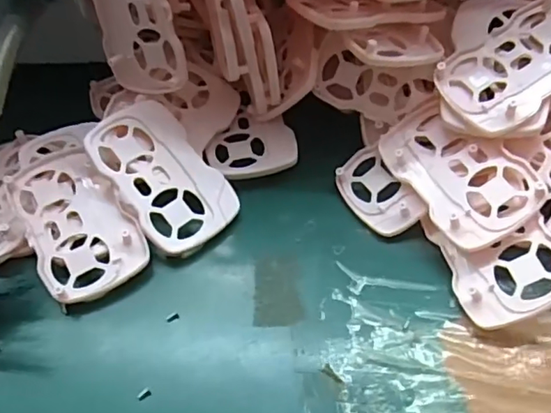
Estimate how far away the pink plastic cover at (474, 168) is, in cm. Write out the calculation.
Edges: (424, 103), (524, 223)
Real size ≈ 8.4 cm
Apparent size = sqrt((524 - 424)^2 + (223 - 103)^2) = 156 px
Focal length ≈ 550 px
Depth = focal length * real size / apparent size = 550 * 8.4 / 156 = 29.6 cm
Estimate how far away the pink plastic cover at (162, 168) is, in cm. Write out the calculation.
Edges: (115, 112), (210, 239)
Real size ≈ 8.9 cm
Apparent size = sqrt((210 - 115)^2 + (239 - 112)^2) = 159 px
Depth = focal length * real size / apparent size = 550 * 8.9 / 159 = 30.8 cm
